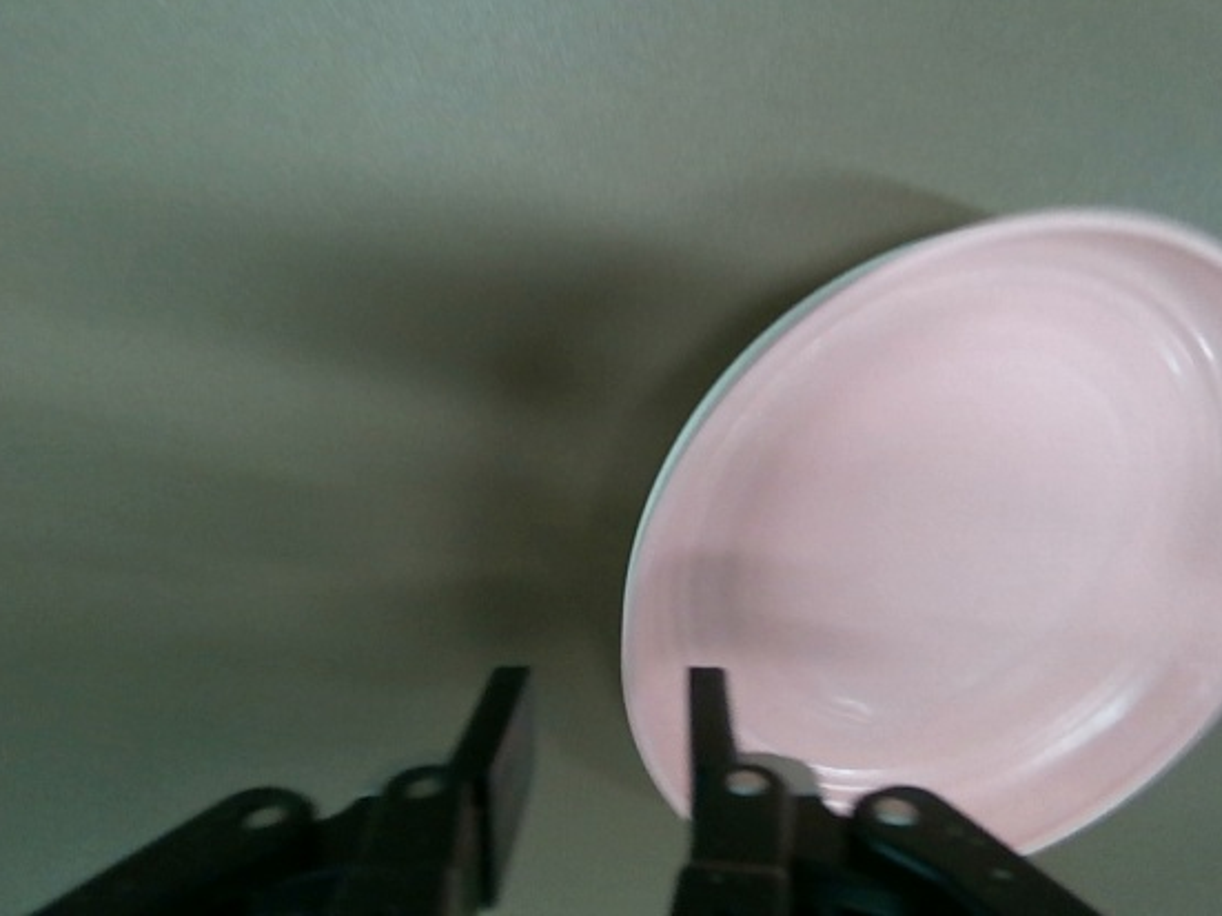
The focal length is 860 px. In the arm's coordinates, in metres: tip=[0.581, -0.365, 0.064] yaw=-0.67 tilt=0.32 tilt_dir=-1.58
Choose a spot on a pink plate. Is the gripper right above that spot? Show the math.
Pink plate: pixel (990, 542)
Spot straight below the gripper: (570, 546)
Error right in the image ≈ 0.119 m
Error up in the image ≈ -0.010 m
Image right, in the arm's axes = (cos(yaw), sin(yaw)) = (cos(-0.67), sin(-0.67)) = (0.784, -0.621)
Image up, in the arm's axes = (-sin(yaw), cos(yaw)) = (0.621, 0.784)
Move = error right × image right + error up × image up = 0.119 × (0.784, -0.621) + (-0.010) × (0.621, 0.784) = (0.087, -0.082) m
Target = tip + move = (0.581, -0.365) + (0.087, -0.082) = (0.668, -0.447) m
Length of the move = √(0.087² + (-0.082)²) = 0.120 m
Lined up (within 0.02 m)? 0.120 ≥ 0.02, so no
